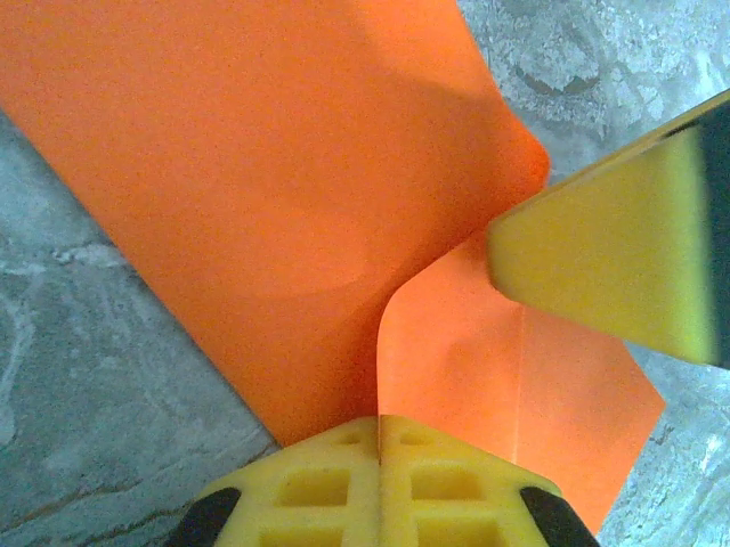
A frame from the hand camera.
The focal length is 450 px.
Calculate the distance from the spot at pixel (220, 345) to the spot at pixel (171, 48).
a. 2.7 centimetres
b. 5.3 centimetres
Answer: b
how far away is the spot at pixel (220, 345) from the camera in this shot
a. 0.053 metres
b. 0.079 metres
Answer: b
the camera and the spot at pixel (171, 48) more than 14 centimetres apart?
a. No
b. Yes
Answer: a
